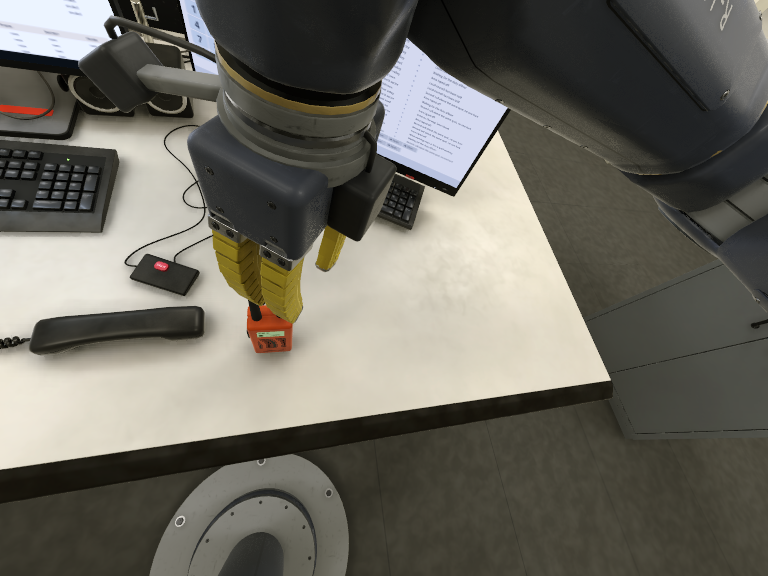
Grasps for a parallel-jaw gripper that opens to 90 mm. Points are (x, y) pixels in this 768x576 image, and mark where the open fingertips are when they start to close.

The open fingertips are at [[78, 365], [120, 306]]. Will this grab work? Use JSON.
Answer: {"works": true}

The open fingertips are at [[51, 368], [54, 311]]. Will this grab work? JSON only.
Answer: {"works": false, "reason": "off_balance"}

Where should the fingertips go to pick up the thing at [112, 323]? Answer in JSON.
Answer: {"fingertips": [[132, 357], [142, 305]]}

